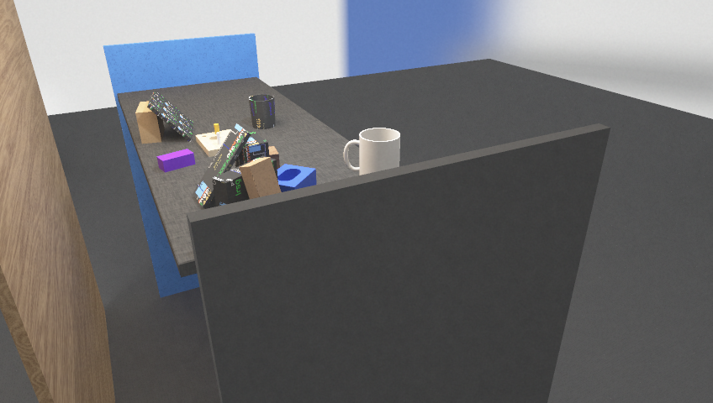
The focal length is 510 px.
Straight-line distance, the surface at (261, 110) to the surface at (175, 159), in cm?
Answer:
33.8 cm
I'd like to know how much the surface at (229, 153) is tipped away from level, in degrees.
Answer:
52°
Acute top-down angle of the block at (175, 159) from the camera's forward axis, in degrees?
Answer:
50°
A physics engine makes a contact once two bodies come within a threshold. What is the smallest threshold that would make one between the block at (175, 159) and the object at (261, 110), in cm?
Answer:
27.3 cm
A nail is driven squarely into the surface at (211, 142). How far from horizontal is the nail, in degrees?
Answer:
84°
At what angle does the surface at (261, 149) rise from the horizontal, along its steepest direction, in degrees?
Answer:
90°
